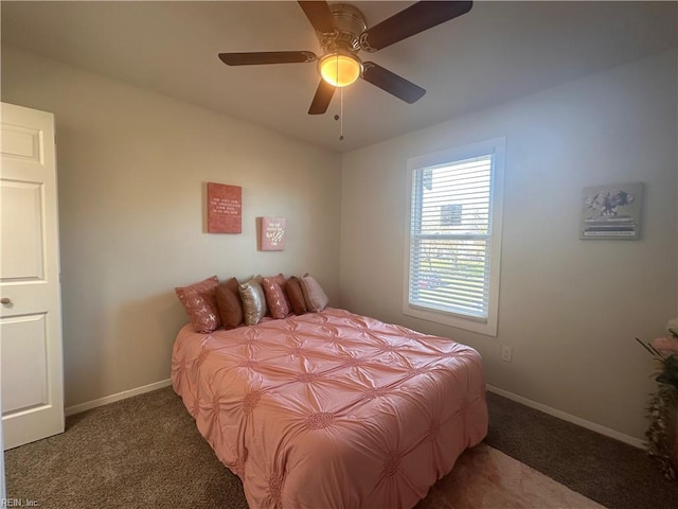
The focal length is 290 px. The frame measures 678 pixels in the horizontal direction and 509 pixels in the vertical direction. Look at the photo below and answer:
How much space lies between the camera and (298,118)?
2803mm

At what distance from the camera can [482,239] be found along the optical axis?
2.63 meters

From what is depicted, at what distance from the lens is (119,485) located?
1.55 m

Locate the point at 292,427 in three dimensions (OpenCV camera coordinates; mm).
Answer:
(-195, 734, 1217)

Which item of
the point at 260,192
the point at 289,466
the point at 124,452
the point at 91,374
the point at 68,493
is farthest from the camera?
the point at 260,192

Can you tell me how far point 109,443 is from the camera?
1.85 metres

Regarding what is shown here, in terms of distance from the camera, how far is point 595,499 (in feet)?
4.97

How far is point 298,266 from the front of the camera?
11.4 ft

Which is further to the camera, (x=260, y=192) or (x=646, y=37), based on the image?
(x=260, y=192)

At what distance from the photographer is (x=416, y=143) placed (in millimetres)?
3055

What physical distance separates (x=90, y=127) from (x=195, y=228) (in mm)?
1027

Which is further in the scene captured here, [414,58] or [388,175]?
[388,175]

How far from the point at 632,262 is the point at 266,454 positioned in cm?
252

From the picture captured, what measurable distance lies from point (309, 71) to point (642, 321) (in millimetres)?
2835

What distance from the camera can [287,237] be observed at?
335cm

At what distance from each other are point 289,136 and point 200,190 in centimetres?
120

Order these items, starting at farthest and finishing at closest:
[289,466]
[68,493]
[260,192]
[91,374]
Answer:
[260,192]
[91,374]
[68,493]
[289,466]

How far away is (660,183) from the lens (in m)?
1.83

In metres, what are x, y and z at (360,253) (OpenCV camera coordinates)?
(0.28, -0.01, 3.66)

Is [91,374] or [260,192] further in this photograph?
[260,192]

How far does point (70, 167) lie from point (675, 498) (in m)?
4.25

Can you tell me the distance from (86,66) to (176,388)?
254cm

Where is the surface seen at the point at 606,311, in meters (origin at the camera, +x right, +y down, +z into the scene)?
(1.89, 0.40, 2.03)
